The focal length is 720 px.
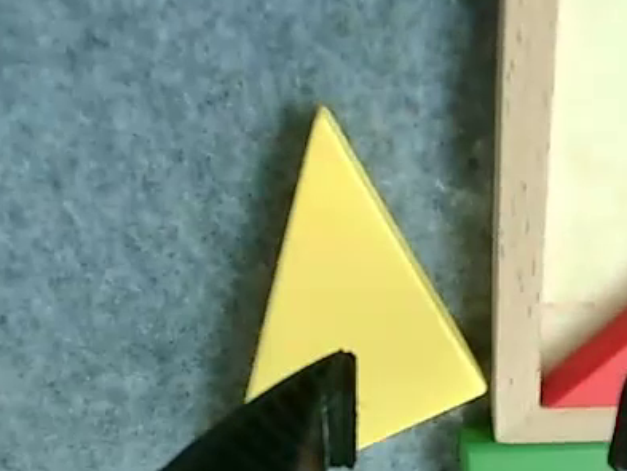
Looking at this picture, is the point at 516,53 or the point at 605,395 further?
the point at 605,395

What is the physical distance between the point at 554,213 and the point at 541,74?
29 mm

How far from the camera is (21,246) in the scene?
15.9 centimetres

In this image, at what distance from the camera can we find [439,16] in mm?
129

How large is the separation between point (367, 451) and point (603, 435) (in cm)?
5.4

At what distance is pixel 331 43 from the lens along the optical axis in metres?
0.134

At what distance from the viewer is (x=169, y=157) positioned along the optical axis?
146 millimetres

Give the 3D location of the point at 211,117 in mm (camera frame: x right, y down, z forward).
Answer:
(-19, -23, 142)

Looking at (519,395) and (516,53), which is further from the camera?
(519,395)

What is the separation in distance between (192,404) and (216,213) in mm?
48

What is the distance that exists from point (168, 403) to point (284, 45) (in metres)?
0.086

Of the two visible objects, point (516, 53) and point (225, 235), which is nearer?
point (516, 53)

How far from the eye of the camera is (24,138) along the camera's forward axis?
14.8 cm

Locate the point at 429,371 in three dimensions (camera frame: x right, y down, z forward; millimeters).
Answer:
(24, 29, 150)

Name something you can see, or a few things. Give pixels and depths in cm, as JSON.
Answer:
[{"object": "yellow triangle", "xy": [353, 296], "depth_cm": 14.5}]

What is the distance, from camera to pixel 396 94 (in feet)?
0.446

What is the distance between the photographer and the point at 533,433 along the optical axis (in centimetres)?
15.2

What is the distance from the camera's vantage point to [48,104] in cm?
14.5
